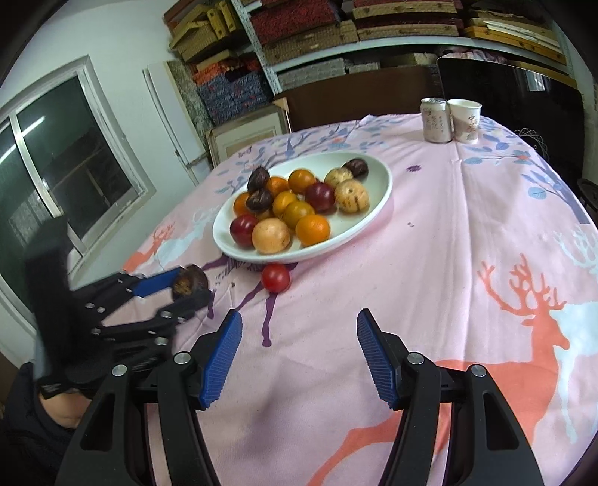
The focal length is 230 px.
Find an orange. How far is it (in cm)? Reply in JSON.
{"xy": [312, 230], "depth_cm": 23.3}
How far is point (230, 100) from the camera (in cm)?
127.5
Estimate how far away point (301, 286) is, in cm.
22.9
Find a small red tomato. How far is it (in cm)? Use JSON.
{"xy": [275, 274], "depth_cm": 22.4}
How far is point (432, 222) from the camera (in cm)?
22.8
